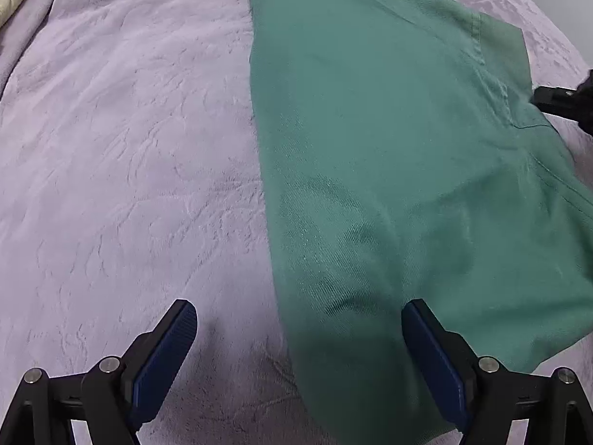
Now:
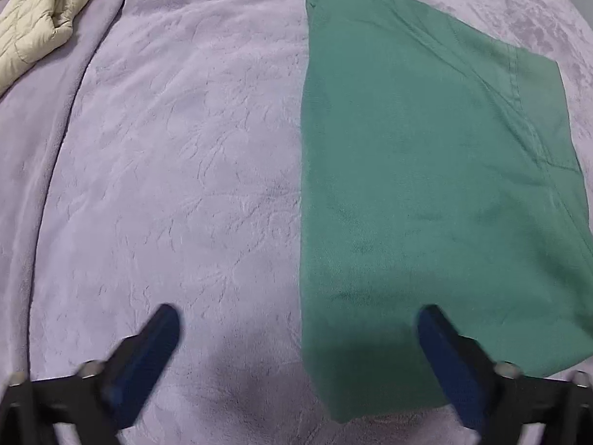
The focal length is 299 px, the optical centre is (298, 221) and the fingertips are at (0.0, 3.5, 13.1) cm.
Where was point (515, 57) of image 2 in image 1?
[477, 21]
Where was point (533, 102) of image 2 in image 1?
[498, 66]
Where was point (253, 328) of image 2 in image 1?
[223, 365]
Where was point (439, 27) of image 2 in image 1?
out of view
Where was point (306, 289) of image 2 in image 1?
[288, 300]
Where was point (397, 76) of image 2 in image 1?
[362, 34]
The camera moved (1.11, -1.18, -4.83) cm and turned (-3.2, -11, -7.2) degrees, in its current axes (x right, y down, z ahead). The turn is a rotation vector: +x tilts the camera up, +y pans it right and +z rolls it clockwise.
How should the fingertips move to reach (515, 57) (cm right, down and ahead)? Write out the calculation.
Same point in image 1: (477, 21)
Lens distortion: too large to triangulate
Depth ≈ 16.5 cm
Right of the camera ≈ 17.4 cm
Down from the camera ≈ -13.1 cm
From the fingertips = (right, down, depth) - fingertips = (17.4, -13.1, 16.5) - (0.0, 3.5, 13.1) = (17.4, -16.6, 3.4) cm
Would closing now pinch that exact spot? no
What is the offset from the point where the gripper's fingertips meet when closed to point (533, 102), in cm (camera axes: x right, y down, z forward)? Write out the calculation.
Same point in image 1: (498, 66)
Lens distortion: too large to triangulate
Depth ≈ 15.5 cm
Right of the camera ≈ 17.2 cm
Down from the camera ≈ -8.7 cm
From the fingertips = (right, down, depth) - fingertips = (17.2, -8.7, 15.5) - (0.0, 3.5, 13.1) = (17.2, -12.2, 2.4) cm
Would closing now pinch that exact spot? no
